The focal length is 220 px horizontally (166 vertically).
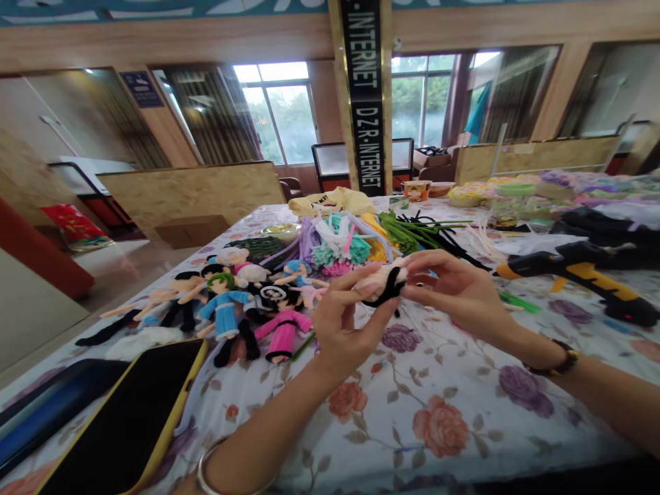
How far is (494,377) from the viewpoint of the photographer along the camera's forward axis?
0.209 meters

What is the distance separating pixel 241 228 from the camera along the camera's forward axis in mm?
899

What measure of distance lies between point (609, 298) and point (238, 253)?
0.558 metres

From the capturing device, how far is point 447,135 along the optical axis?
3.622 metres

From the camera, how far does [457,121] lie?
132.73 inches

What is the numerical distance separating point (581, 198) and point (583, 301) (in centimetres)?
59.4

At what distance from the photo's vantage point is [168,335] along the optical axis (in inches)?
13.59

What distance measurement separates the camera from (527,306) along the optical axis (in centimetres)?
28.8

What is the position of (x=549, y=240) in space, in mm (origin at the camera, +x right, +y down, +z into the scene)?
(413, -17, 363)

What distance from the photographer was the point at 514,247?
1.408ft

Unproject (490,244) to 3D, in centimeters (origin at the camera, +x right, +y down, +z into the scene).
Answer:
(38.6, -1.0, 48.0)

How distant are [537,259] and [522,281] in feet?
0.294

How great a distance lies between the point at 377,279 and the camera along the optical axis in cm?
18.8

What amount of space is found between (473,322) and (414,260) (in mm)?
82

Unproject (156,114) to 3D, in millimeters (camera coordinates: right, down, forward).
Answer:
(-1480, -1526, 2157)

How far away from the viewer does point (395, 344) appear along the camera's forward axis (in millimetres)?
274
